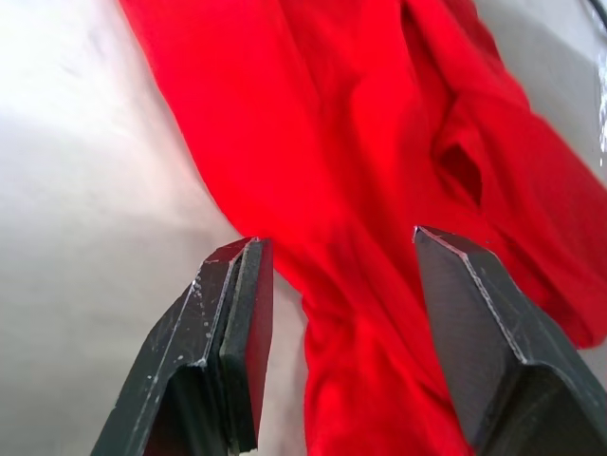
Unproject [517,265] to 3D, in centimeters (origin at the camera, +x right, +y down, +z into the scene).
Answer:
(9.9, 1.8, 17.1)

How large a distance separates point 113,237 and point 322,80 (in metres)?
0.09

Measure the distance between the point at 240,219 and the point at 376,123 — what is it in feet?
0.23

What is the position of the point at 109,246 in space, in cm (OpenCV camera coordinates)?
(-5.8, 0.6, 11.1)

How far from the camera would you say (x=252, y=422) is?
6.6 cm

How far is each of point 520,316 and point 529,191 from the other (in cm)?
13.2

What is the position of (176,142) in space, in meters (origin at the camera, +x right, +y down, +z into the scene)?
(-0.043, -0.029, 0.126)

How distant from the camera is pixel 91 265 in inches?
4.19

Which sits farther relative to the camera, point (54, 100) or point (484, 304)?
point (54, 100)

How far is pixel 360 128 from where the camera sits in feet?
0.48

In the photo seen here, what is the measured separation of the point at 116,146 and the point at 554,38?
0.993 ft

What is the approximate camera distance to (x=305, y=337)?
127mm

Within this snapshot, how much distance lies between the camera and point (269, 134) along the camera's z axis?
12.3 centimetres

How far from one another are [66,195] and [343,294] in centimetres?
9.1

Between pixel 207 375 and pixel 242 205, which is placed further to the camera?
pixel 242 205

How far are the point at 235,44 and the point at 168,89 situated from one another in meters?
0.03

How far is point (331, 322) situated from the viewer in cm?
12.7

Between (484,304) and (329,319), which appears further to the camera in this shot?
(329,319)

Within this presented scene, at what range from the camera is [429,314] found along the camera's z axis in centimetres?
9.3

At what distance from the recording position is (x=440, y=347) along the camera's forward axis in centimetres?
8.4

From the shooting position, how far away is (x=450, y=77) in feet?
0.57
